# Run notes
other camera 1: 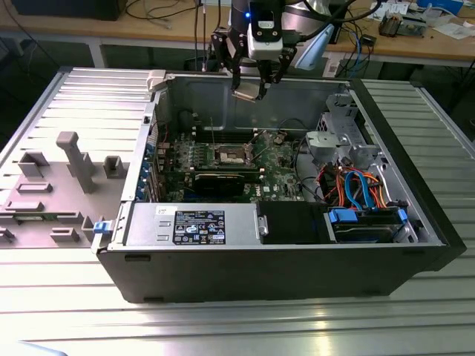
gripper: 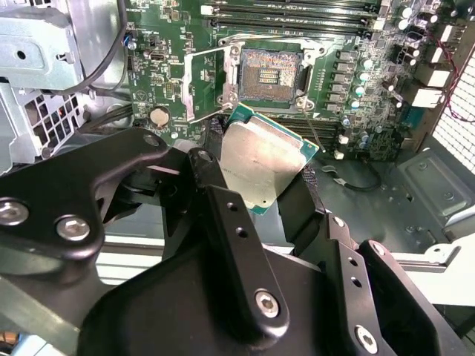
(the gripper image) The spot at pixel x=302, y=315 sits 7.4 cm from the camera.
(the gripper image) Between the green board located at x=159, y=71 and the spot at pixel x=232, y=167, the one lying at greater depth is the green board located at x=159, y=71.
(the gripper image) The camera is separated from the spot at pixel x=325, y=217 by 12.3 cm.
